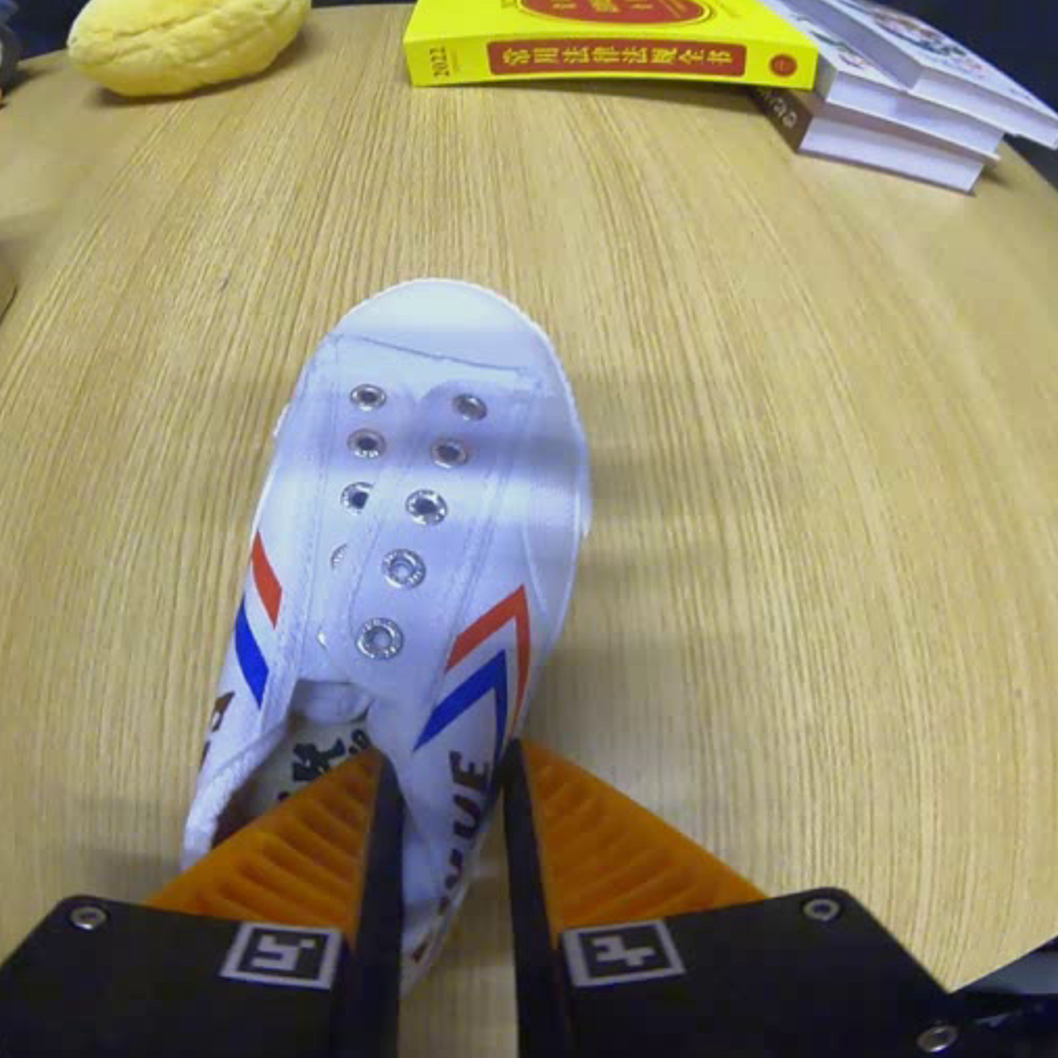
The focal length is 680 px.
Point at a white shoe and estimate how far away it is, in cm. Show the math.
Position in the image: (420, 533)
Edge pixels: (241, 584), (543, 663)
Apparent size = √((543 - 241)² + (663 - 584)²) = 312 px
Real size ≈ 6.7 cm
Distance = focal length · real size / apparent size = 680 · 6.7 / 312 = 14.6 cm
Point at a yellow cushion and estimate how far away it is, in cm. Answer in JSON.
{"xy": [190, 17], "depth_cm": 29.8}
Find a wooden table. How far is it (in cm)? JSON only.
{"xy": [869, 493], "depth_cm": 21.4}
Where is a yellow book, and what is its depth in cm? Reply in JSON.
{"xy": [606, 36], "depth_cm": 31.0}
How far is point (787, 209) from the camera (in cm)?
29.4
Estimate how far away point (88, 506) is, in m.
0.21
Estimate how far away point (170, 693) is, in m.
0.18
